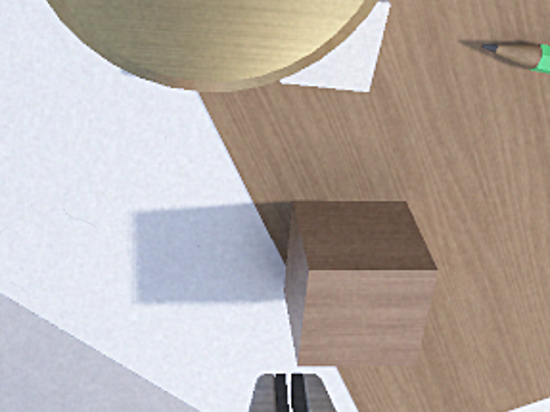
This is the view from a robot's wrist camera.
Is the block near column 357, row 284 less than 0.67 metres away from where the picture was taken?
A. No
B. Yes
B.
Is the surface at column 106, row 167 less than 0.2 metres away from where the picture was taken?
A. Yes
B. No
B.
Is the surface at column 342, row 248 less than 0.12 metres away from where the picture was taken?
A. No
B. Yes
A.
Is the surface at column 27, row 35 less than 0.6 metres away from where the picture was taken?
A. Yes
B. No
A.
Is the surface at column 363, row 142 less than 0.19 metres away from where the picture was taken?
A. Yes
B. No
B.
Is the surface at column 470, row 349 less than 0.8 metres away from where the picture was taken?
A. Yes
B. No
A.
